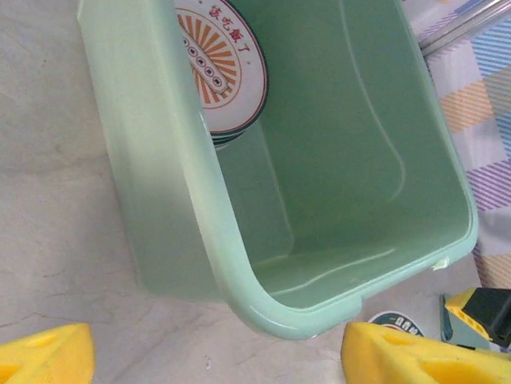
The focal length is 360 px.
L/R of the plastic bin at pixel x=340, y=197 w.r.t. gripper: Right
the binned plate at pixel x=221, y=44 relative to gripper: Right by 1 centimeter, up by 6 centimeters and forward by 36 centimeters
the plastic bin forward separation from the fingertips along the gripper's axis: 28 centimeters
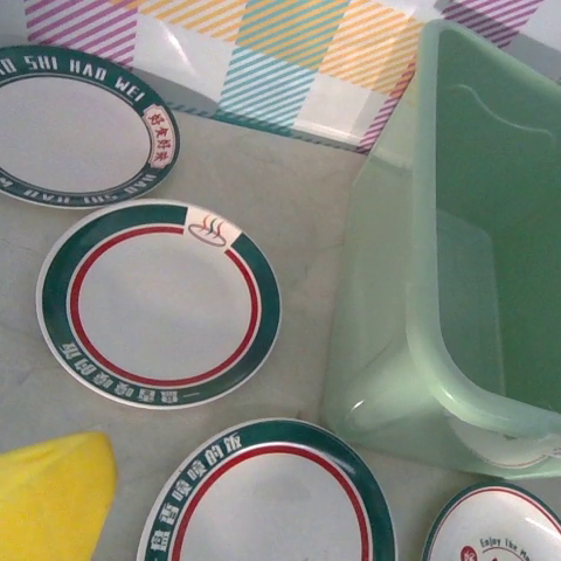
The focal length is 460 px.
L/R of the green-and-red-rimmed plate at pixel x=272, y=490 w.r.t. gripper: Left
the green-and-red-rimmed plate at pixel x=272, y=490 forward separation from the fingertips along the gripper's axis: 17 centimeters
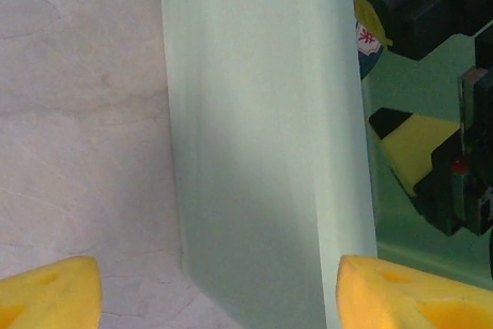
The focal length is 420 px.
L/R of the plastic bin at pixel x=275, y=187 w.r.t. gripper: Right
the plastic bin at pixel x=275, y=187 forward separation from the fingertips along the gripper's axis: 7 centimeters
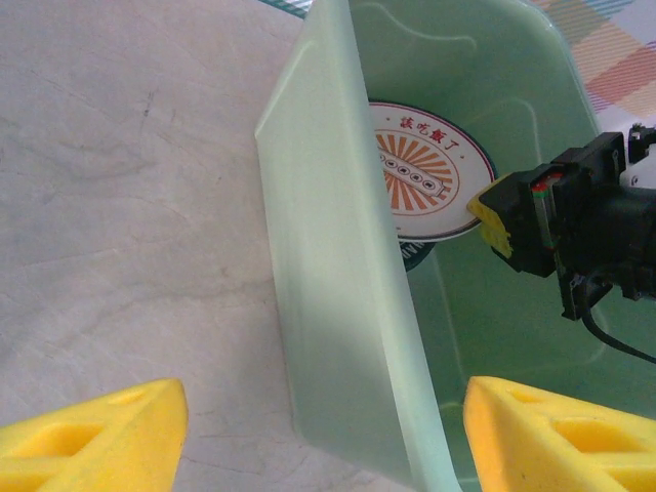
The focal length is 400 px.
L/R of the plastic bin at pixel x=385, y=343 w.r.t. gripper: Right
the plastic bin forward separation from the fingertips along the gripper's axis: 7 centimeters
